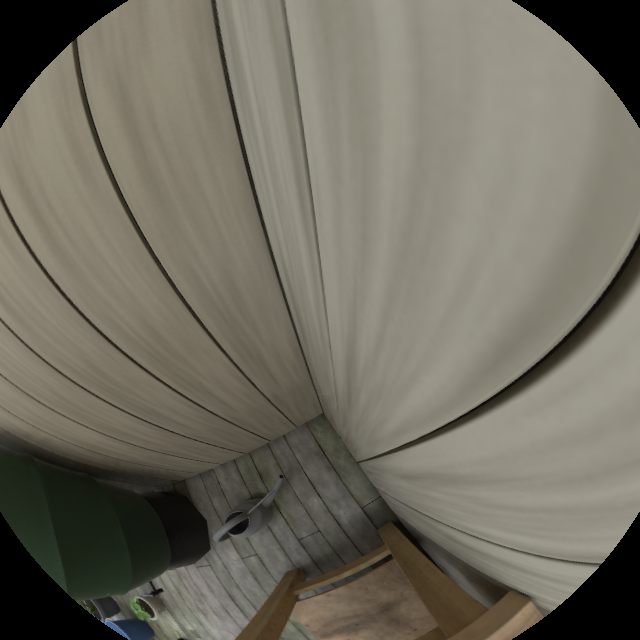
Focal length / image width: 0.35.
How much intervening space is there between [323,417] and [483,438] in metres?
1.028

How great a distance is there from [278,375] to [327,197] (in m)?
0.514

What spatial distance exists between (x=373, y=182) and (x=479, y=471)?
167 millimetres

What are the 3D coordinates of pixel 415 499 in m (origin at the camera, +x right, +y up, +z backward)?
(0.155, -0.291, -0.259)

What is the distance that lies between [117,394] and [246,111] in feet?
1.673

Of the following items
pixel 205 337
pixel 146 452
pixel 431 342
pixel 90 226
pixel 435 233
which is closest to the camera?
pixel 435 233

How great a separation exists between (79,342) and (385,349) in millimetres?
419

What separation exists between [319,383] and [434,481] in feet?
1.405

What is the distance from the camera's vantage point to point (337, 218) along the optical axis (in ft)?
0.384

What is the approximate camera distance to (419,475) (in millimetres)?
193

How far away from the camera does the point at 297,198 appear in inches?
5.84

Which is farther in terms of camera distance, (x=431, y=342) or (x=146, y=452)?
(x=146, y=452)

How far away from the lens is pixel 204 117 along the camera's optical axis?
0.144 meters

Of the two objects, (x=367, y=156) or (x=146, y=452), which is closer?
(x=367, y=156)

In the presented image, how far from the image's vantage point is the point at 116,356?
0.859 feet

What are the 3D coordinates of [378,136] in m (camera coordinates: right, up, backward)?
(0.021, 0.066, -0.060)

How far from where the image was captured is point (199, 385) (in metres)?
0.426

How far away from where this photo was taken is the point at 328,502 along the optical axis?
76.3 centimetres

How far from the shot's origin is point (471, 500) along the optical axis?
106mm

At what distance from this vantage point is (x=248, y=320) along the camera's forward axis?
1.261 feet

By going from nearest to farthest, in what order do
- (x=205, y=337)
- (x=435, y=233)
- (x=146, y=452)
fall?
1. (x=435, y=233)
2. (x=205, y=337)
3. (x=146, y=452)

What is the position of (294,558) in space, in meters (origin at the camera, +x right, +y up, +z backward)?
(-0.113, -1.059, -0.587)
